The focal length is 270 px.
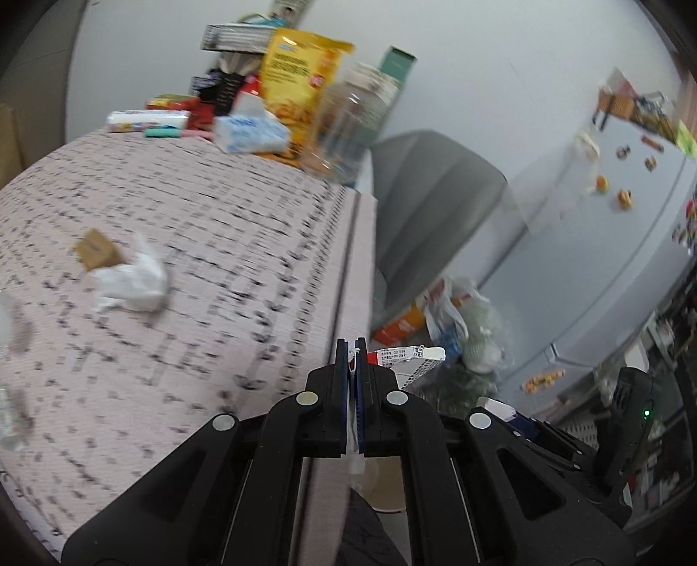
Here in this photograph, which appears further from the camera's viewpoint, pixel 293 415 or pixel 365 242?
pixel 365 242

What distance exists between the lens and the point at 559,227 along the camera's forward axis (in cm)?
75.0

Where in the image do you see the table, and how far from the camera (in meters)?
[183, 243], 0.235 meters

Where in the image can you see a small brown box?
[96, 248]

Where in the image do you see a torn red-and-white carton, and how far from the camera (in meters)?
(402, 358), 0.142 meters

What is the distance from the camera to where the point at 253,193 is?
347mm

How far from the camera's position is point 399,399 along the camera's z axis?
77 millimetres

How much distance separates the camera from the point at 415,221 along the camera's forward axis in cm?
75.4

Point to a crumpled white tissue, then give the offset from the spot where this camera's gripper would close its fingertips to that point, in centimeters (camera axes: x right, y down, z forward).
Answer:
(130, 281), offset (-14.7, -3.3, 0.6)

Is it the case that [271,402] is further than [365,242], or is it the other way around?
[365,242]

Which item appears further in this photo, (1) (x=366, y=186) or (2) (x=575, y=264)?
(2) (x=575, y=264)

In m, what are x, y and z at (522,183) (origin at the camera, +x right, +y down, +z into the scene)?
(0.658, -0.364, 0.811)

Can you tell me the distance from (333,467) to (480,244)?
1.098 meters

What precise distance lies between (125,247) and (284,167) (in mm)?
319

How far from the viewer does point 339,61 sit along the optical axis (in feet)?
1.557

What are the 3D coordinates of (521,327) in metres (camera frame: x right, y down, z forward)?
(0.651, 0.182, 0.844)

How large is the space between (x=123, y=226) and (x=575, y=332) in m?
1.063

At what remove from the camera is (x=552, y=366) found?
0.689m

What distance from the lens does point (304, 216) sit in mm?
353

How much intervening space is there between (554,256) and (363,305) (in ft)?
2.908

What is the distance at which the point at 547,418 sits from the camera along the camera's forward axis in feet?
3.504
